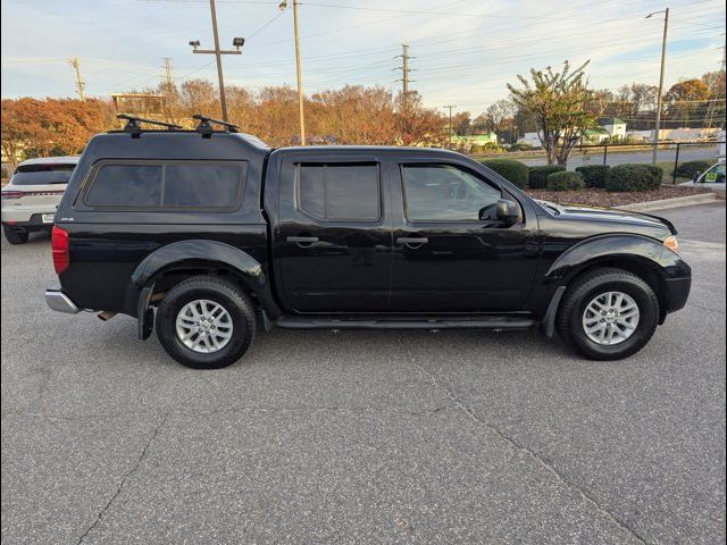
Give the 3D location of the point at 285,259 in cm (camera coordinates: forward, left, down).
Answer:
(358, 62, -10)

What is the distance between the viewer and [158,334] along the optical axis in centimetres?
362

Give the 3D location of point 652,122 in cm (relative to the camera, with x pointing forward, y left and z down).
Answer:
(3186, -2062, -1074)

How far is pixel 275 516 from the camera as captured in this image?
2.10m

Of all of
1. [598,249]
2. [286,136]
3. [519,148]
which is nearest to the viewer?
[598,249]

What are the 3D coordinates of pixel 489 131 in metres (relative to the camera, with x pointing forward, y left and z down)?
(34.28, -9.64, -10.86)

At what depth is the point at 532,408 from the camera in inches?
119

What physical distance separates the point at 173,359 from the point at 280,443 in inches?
63.1

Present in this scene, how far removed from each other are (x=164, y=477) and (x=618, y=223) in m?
3.73

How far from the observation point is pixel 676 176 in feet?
50.3

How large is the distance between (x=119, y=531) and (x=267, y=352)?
6.61 feet

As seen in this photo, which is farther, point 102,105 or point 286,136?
point 102,105

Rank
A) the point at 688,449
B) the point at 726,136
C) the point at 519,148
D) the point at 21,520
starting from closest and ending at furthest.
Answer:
the point at 21,520 < the point at 688,449 < the point at 726,136 < the point at 519,148

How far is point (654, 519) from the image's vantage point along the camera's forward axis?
6.77 feet

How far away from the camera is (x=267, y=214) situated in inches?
141

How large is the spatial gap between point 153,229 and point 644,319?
401 cm

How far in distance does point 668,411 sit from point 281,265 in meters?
2.91

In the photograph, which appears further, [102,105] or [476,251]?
[102,105]

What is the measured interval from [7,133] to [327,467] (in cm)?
2757

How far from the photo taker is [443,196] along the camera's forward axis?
3.65m

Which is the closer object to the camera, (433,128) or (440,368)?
(440,368)

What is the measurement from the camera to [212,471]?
241cm

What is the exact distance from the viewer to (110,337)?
4336 mm
